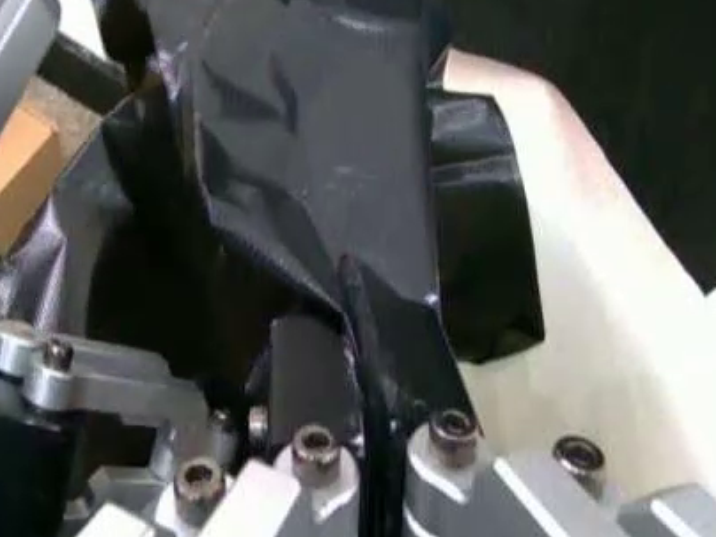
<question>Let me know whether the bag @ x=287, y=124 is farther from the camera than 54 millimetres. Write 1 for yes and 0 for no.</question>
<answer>1</answer>
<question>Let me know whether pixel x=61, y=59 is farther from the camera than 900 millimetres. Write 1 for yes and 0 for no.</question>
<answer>0</answer>
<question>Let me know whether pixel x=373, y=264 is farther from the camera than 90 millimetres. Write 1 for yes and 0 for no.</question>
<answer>1</answer>
